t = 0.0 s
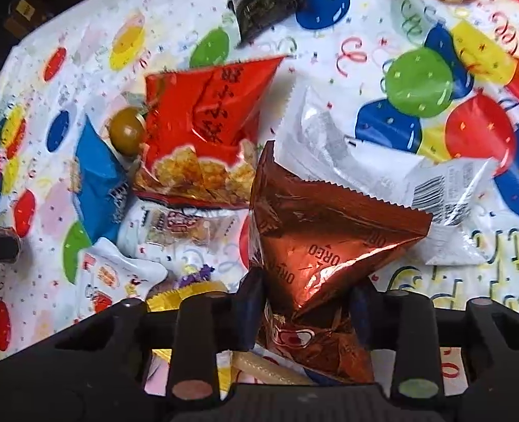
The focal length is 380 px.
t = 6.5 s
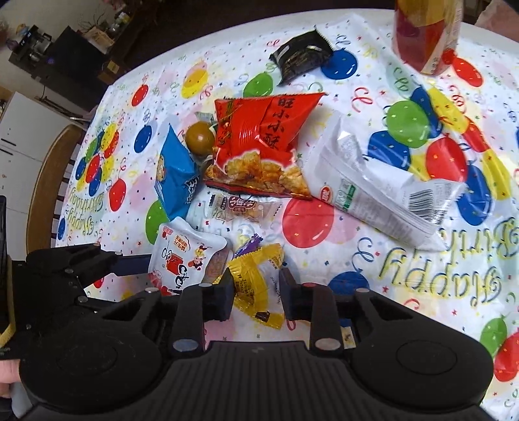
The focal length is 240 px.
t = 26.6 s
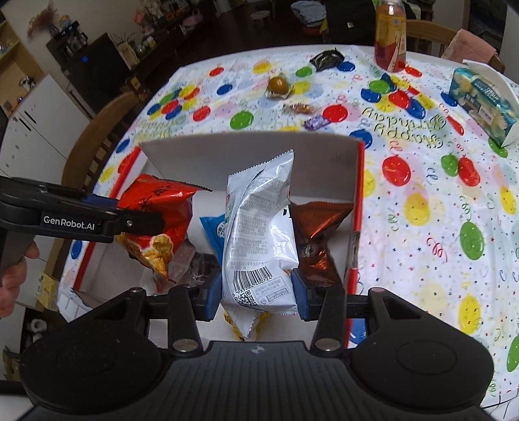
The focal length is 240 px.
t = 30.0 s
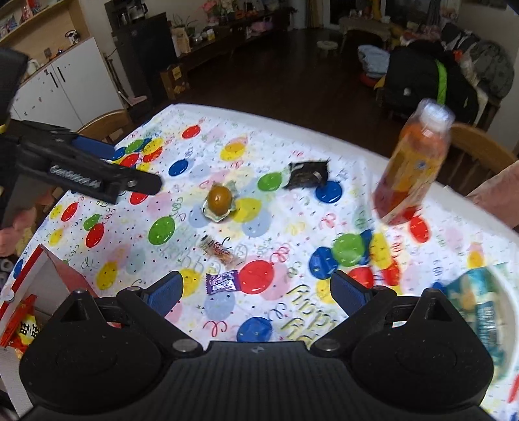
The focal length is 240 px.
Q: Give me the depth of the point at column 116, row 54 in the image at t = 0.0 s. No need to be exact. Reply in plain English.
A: The distance between the lens and the point at column 116, row 54 in the image at t = 0.0 s is 34 cm.
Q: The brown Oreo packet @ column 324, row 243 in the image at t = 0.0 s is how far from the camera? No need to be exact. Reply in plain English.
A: The brown Oreo packet @ column 324, row 243 in the image at t = 0.0 s lies at roughly 12 cm from the camera.
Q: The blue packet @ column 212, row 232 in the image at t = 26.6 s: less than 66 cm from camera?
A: yes
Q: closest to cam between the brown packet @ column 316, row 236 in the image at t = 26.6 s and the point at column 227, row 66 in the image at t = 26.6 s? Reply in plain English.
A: For the brown packet @ column 316, row 236 in the image at t = 26.6 s versus the point at column 227, row 66 in the image at t = 26.6 s, closer to the camera is the brown packet @ column 316, row 236 in the image at t = 26.6 s.
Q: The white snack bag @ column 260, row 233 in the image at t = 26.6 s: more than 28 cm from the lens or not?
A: no
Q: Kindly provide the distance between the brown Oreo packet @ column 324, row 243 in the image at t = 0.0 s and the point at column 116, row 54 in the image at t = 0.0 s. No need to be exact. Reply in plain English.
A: Between the brown Oreo packet @ column 324, row 243 in the image at t = 0.0 s and the point at column 116, row 54 in the image at t = 0.0 s, the distance is 32 cm.
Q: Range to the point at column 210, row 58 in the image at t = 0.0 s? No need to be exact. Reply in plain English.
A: The image puts the point at column 210, row 58 in the image at t = 0.0 s at a depth of 29 cm.
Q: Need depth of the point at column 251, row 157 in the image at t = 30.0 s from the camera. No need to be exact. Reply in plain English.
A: From where the picture was taken, the point at column 251, row 157 in the image at t = 30.0 s is about 43 cm away.
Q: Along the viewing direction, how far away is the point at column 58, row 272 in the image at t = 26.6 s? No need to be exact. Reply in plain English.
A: The depth of the point at column 58, row 272 in the image at t = 26.6 s is 144 cm.
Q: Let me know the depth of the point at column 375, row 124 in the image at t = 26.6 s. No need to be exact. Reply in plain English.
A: The depth of the point at column 375, row 124 in the image at t = 26.6 s is 34 cm.
